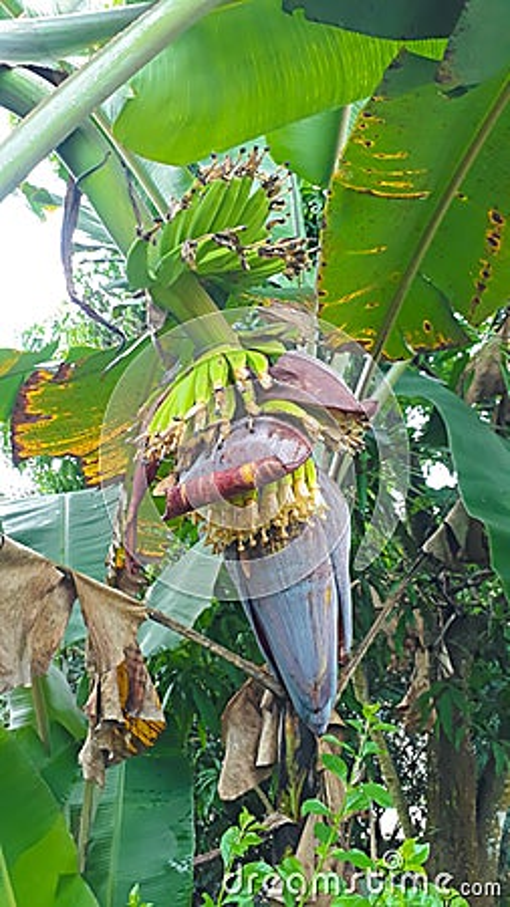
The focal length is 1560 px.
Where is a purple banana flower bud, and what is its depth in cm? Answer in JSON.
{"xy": [303, 607], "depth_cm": 179.4}
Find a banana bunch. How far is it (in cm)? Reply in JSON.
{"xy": [220, 230], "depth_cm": 185.5}
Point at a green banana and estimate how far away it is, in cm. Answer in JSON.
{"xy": [178, 224], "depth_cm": 181.8}
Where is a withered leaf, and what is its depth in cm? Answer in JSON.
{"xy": [115, 680], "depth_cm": 185.6}
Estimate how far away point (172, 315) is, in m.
1.887
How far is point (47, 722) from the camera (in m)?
2.462
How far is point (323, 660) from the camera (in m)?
1.811
